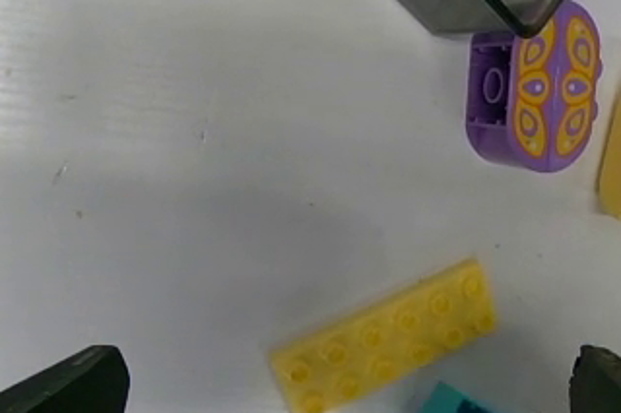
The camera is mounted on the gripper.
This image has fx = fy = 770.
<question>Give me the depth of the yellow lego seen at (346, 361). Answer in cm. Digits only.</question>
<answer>30.1</answer>
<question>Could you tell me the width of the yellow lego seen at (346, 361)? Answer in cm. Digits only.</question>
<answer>3.2</answer>
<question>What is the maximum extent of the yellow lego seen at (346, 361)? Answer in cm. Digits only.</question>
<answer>9.7</answer>
